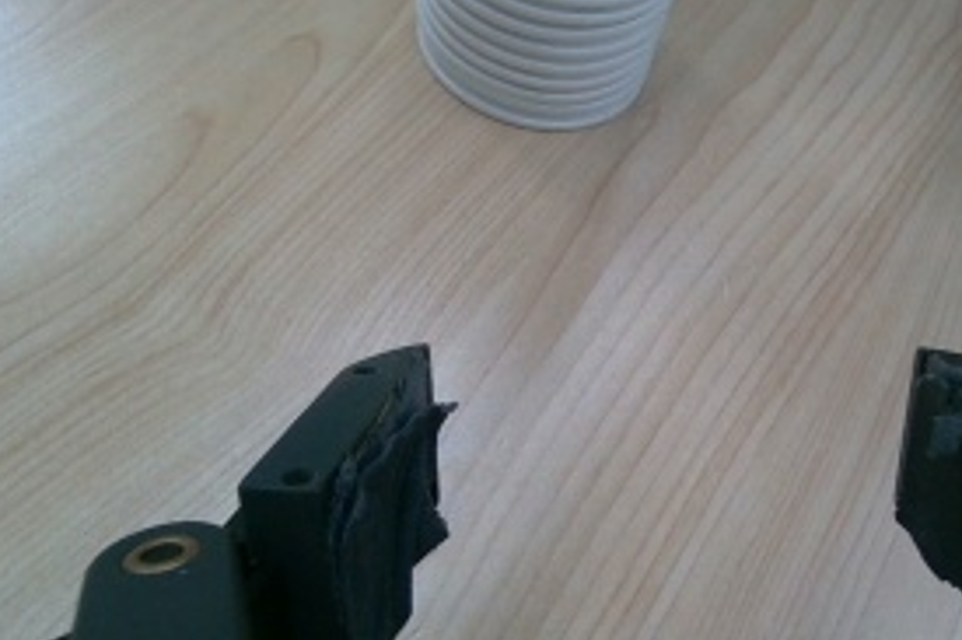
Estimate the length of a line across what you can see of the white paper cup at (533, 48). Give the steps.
Real size ≈ 6.7 cm
Endpoints: (421, 48), (655, 48)
Apparent size = 655 − 421 = 234 px
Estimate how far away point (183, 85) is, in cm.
20.6
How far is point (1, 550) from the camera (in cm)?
15.0
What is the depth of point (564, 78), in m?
0.207
